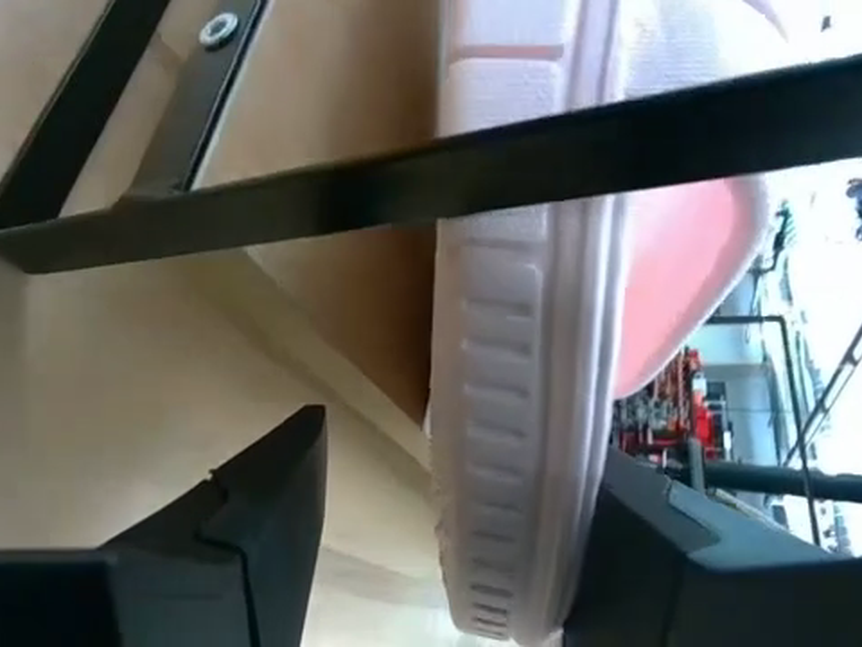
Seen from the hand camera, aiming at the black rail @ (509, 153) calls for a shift up.
